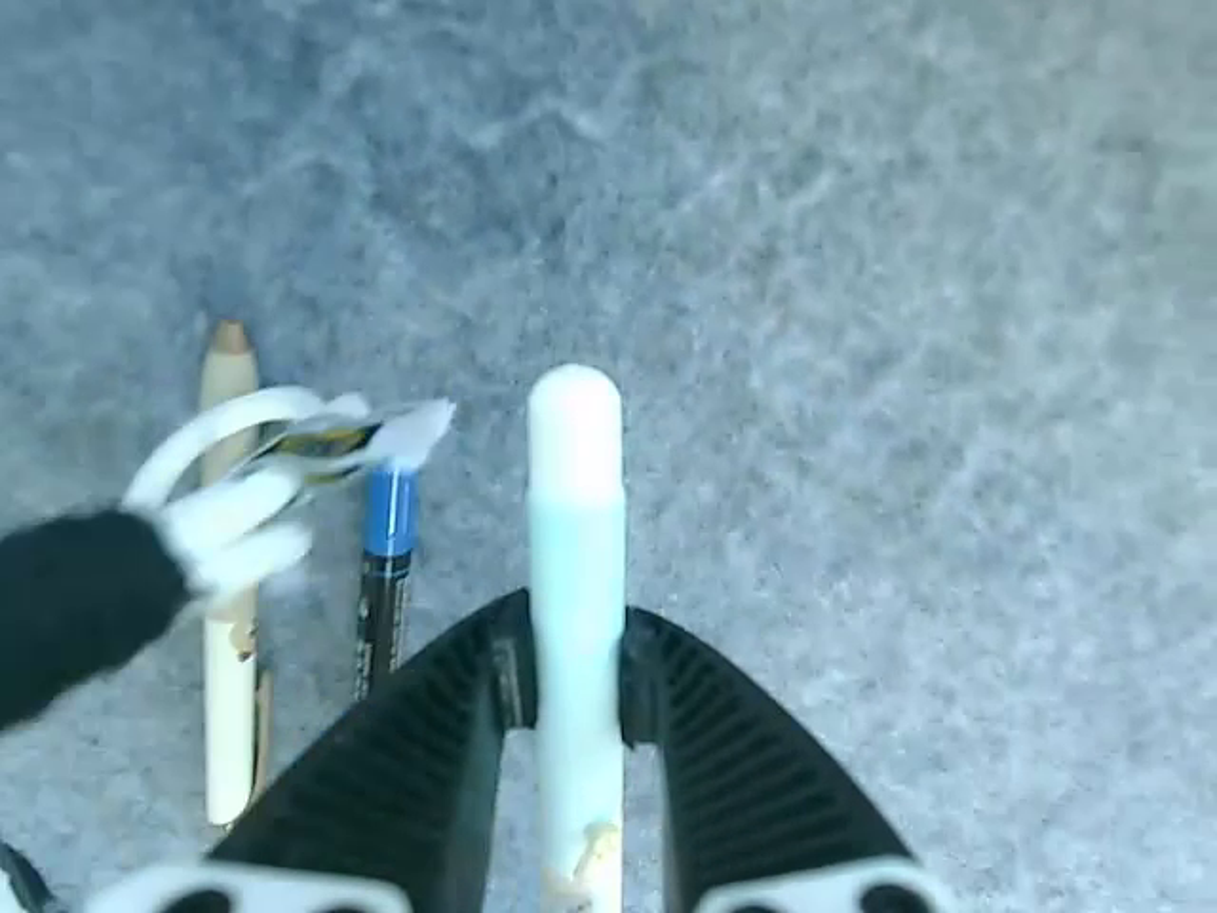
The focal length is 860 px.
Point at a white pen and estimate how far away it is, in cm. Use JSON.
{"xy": [573, 512], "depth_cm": 11.6}
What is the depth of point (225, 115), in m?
0.153
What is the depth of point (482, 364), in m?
0.174
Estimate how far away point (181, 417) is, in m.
0.181
